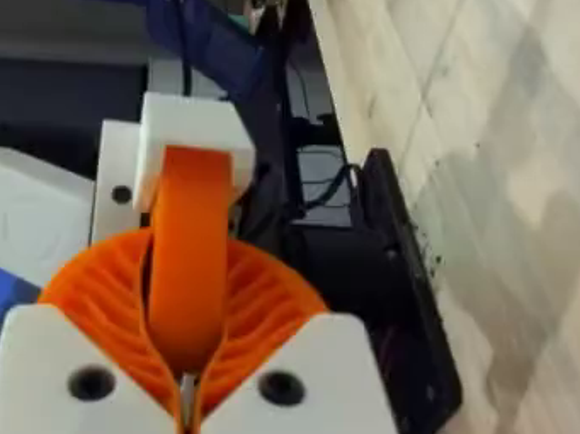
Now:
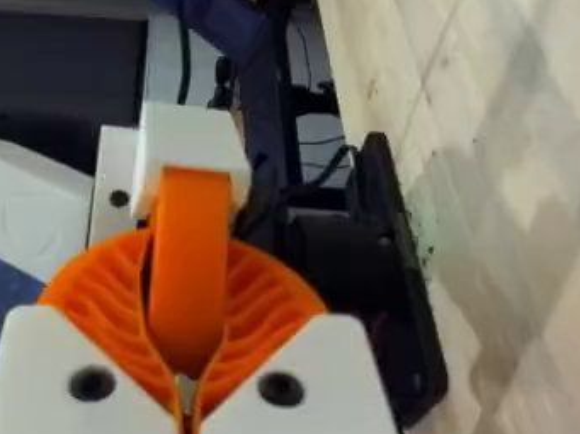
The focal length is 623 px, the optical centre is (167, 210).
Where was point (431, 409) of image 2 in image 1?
[446, 421]
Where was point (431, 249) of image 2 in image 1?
[438, 259]
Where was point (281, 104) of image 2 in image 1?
[282, 132]
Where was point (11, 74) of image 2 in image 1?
[13, 117]
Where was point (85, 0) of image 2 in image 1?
[86, 46]
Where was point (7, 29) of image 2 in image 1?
[10, 75]
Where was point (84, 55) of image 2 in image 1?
[85, 99]
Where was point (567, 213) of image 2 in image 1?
[577, 205]
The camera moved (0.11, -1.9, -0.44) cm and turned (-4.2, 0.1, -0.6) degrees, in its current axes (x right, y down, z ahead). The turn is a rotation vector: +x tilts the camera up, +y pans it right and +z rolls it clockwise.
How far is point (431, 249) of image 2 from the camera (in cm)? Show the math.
In image 1: (438, 259)
Lens distortion: small
With the camera's turn undone = (438, 259) rotated by (4.2, -0.1, 0.6) degrees = (436, 216)
Shift in y = 216 - 249 = -33 px
Pixels from centre = 216 - 210 = 6 px
Depth = (focal length × move down - pixels from centre × move ahead) / shift = (623 × (-1.9) - 6 × (-0.44)) / (-33) = (-1183.7 - (-2.64)) / (-33) = -1181.06 / (-33) = 35.8 cm
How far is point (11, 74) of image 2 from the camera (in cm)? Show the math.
In image 1: (13, 117)
Lens distortion: small
With the camera's turn undone = (13, 117) rotated by (4.2, -0.1, 0.6) degrees = (11, 68)
Shift in y = 68 - 74 = -6 px, too small to triangulate
Depth ≈ 282.6 cm
